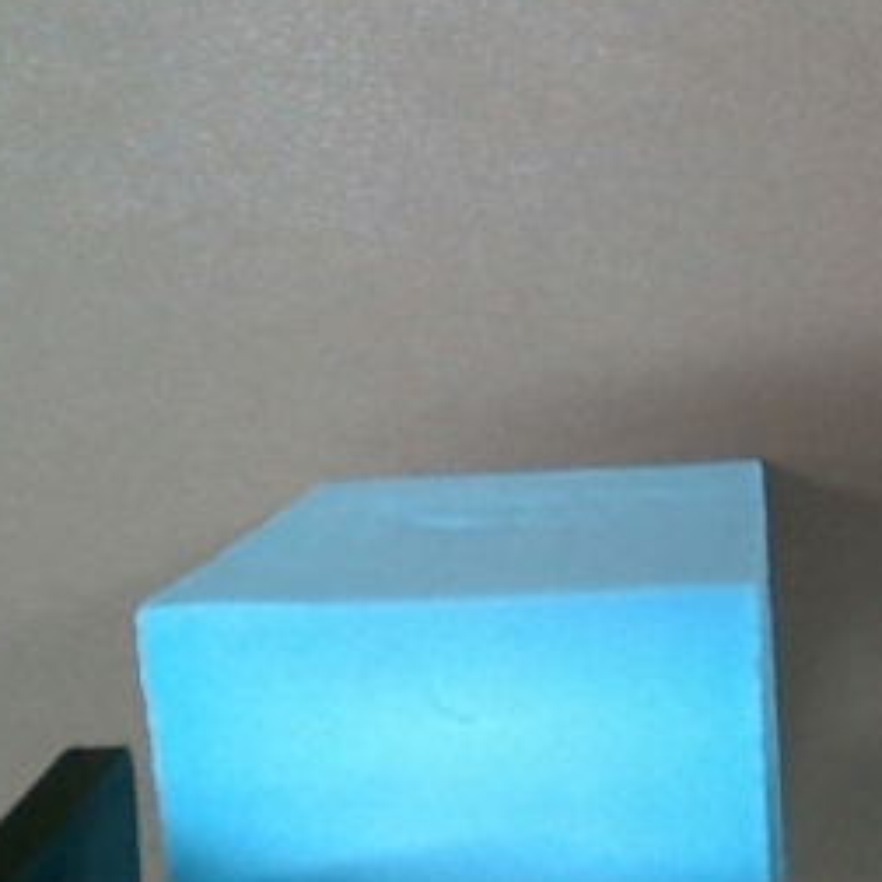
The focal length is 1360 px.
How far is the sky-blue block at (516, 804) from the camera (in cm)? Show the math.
Actual size ≈ 5.7 cm
Endpoints: (161, 821), (776, 793)
Size in pixels = √((776 - 161)² + (821 - 793)²) = 616 px
Depth = focal length · actual size / size in pixels = 1360 · 5.7 / 616 = 12.6 cm
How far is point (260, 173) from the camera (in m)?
0.19
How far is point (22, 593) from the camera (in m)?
0.20
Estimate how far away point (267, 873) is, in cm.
12.4
